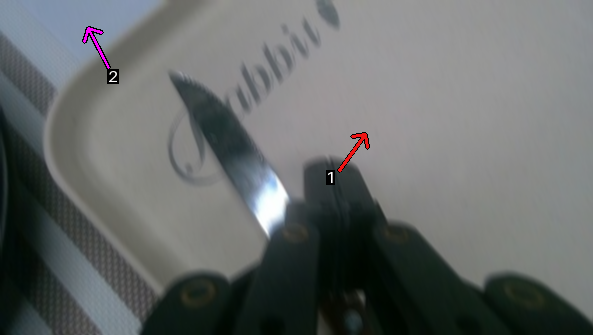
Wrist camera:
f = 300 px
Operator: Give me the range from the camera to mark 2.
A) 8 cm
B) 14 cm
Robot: B
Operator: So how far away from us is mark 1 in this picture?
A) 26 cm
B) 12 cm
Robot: B
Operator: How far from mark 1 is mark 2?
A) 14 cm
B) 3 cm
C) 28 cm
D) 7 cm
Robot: A
